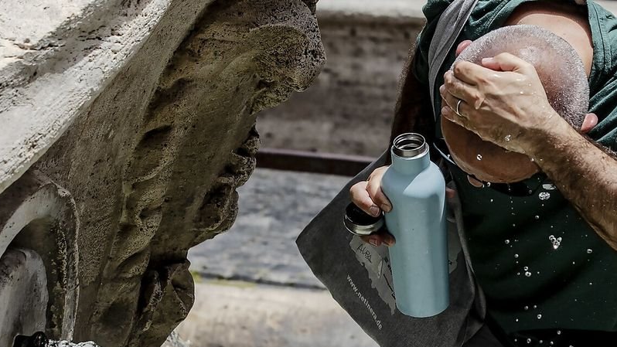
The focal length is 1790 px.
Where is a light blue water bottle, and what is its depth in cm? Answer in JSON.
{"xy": [417, 228], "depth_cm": 237.0}
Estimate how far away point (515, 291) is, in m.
2.581
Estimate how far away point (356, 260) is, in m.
2.688
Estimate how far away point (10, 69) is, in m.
1.981
